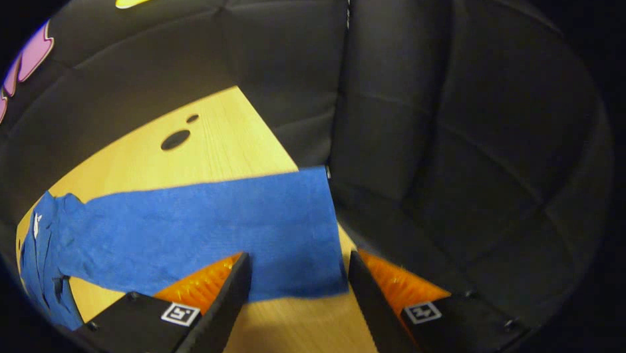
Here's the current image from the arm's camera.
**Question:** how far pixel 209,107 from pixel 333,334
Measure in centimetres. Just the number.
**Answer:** 43

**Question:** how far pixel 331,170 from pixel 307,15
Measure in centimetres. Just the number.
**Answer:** 55

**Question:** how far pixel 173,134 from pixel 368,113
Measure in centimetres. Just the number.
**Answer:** 46

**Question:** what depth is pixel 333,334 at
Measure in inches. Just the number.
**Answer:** 4

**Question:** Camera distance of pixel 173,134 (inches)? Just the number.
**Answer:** 12

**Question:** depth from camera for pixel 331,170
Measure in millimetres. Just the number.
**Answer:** 736

